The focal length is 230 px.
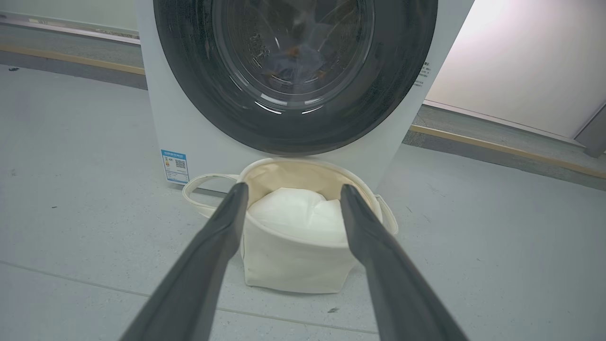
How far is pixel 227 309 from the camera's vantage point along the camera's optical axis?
457 mm

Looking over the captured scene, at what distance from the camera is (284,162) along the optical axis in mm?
569

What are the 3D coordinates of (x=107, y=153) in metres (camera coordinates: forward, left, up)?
(0.754, 0.659, 0.039)

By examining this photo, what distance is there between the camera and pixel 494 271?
0.66 metres

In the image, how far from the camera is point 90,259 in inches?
18.86

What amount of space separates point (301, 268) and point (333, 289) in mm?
133

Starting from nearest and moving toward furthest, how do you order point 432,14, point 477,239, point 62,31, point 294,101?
point 432,14, point 294,101, point 477,239, point 62,31

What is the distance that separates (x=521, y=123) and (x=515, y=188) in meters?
0.68

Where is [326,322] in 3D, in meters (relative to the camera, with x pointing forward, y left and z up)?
(0.472, -0.050, -0.330)

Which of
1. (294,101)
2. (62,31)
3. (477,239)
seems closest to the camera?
(294,101)

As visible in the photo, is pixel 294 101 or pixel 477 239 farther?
pixel 477 239

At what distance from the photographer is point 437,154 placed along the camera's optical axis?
1.21m

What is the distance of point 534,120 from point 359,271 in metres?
1.72

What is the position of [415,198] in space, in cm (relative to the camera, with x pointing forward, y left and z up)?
(87.4, -43.2, -12.8)

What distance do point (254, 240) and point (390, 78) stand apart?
1.294 ft

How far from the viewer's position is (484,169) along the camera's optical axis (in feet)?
3.84

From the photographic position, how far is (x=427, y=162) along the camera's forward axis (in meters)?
1.12

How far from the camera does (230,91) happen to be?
47.9 cm

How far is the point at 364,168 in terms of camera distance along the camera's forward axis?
596 mm

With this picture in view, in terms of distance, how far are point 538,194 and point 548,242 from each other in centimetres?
39.2

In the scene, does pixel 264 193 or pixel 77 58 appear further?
pixel 77 58

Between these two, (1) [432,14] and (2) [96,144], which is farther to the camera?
(2) [96,144]

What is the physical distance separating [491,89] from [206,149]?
164.6 cm
